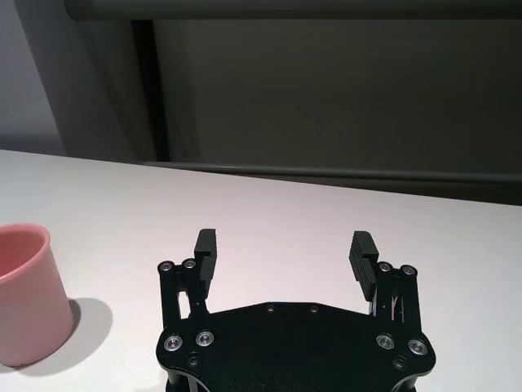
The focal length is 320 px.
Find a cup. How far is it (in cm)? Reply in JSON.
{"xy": [26, 292], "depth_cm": 20.4}
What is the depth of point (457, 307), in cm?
27.5
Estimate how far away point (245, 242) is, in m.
0.352
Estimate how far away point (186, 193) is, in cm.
44.3
